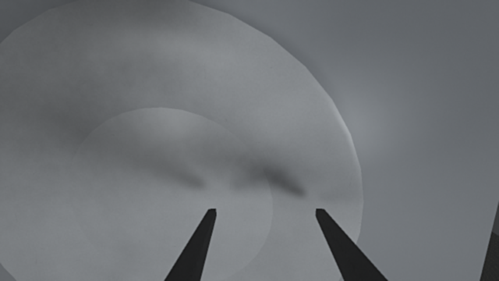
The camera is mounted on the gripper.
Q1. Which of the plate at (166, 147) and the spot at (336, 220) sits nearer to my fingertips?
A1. The spot at (336, 220)

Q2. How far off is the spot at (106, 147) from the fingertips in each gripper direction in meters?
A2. Left 0.094 m, up 0.029 m, forward 0.020 m

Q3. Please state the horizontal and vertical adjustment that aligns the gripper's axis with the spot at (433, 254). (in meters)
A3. Right 0.119 m, down 0.049 m

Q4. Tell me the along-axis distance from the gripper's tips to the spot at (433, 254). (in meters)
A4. 0.023 m

